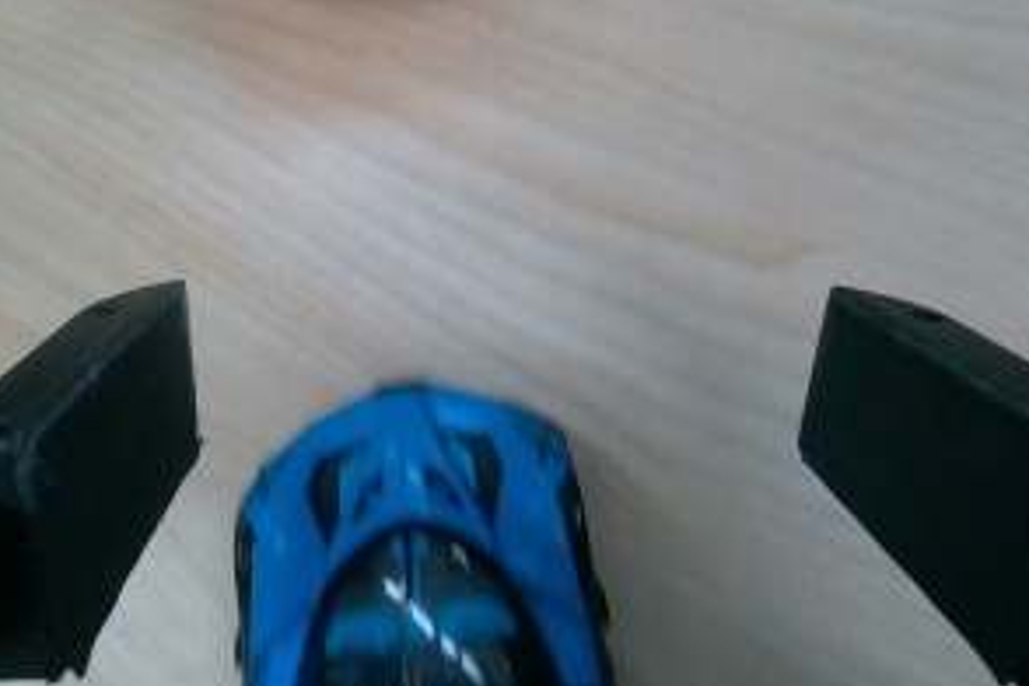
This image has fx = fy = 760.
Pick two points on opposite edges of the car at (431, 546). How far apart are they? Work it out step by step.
Physical size ≈ 6.6 cm
Edges: (236, 546), (589, 546)
Size in the image = 589 − 236 = 353 px
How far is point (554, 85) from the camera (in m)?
0.212
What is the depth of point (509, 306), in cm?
18.4
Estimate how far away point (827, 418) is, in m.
0.092
